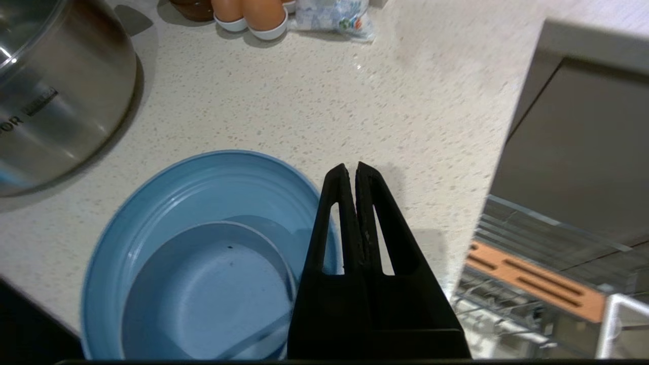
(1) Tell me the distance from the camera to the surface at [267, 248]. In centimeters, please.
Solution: Somewhere near 23.9 cm.
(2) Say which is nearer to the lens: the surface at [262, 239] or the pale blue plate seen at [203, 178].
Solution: The surface at [262, 239] is nearer.
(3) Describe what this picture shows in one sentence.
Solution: A black two-fingered gripper points over a speckled pale countertop holding a blue plate with a blue bowl on it, a metal pot and some small orange-brown containers, with an open rack to the right.
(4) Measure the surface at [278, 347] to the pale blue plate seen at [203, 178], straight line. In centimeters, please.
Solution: Roughly 15.2 cm.
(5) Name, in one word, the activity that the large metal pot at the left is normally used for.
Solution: Cooking
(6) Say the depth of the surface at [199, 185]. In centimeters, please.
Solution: I'd estimate 28.6 cm.
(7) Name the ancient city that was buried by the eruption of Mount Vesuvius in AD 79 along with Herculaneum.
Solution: Pompeii
